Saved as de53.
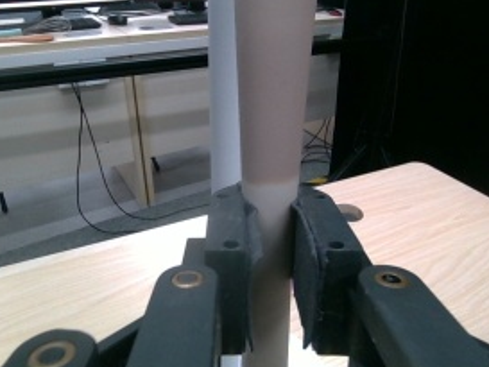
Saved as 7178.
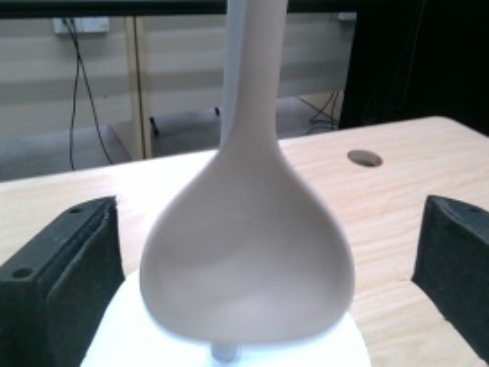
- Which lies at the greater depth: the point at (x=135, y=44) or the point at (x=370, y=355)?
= point at (x=135, y=44)
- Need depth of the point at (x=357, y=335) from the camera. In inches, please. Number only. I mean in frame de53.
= 3.0
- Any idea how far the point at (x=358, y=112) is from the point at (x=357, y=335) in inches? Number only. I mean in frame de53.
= 64.7
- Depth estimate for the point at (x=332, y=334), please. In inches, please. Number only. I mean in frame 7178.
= 11.6
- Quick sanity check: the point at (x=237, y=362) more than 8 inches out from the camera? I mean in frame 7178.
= Yes.
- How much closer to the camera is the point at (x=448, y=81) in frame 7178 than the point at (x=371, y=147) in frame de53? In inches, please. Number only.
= 12.4
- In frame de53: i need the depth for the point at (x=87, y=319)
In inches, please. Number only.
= 16.6
